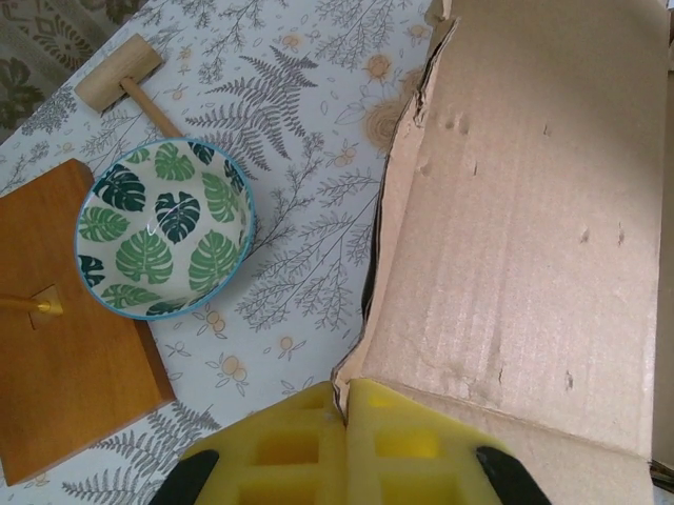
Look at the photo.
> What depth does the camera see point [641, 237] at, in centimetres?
approx. 18.3 cm
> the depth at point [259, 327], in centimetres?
approx. 29.2 cm
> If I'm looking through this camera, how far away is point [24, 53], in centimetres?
approx. 35.2 cm
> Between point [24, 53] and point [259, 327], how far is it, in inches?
approx. 12.5 in
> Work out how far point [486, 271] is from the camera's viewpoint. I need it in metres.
approx. 0.151 m
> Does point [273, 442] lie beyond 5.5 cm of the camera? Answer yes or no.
yes
